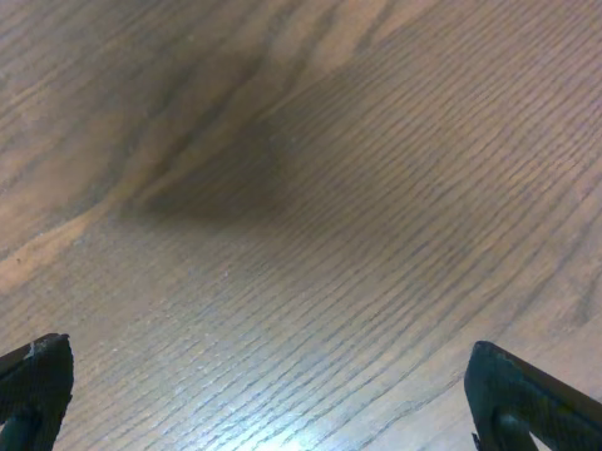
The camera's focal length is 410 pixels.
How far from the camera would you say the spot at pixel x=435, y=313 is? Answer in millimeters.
211 mm.
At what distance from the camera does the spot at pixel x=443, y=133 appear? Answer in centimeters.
22.2 cm.
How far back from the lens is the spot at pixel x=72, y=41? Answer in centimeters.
21.2 cm.
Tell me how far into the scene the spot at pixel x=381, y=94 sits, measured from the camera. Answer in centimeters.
22.2 cm.
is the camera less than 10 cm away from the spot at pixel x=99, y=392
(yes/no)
No.
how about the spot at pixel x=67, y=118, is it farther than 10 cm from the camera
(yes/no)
Yes.
